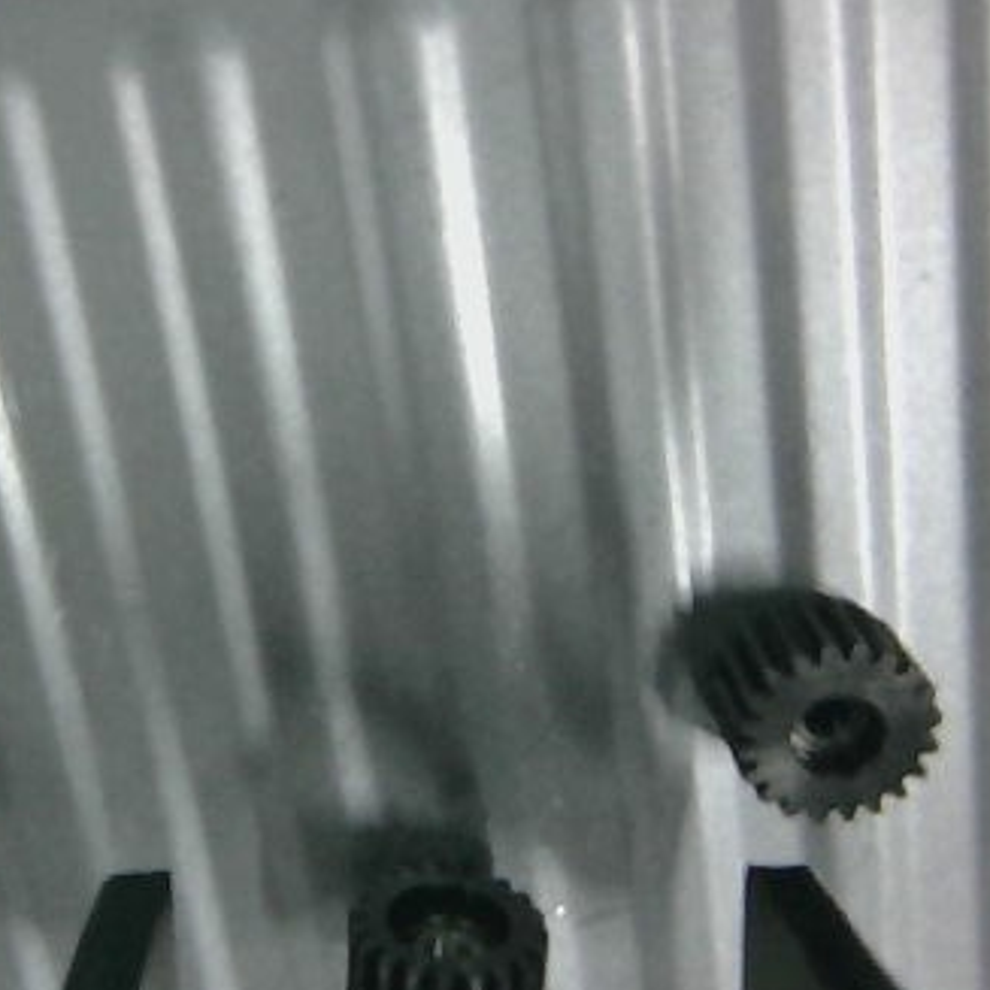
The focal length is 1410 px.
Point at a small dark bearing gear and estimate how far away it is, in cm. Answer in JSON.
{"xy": [449, 946], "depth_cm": 15.0}
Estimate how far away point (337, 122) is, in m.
0.136
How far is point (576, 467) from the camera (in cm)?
14.7
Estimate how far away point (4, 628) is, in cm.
15.0
